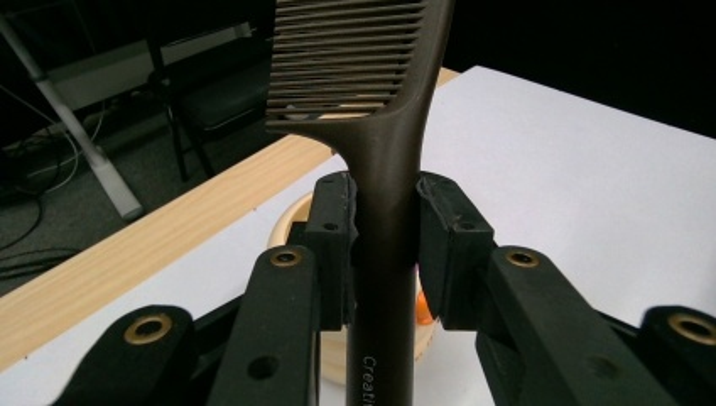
Identify the one closer to the camera: the spot at <115, 268> or the spot at <144, 205>. Answer: Closer: the spot at <115, 268>
Can you see the dark comb? (Y/N) Answer: Y
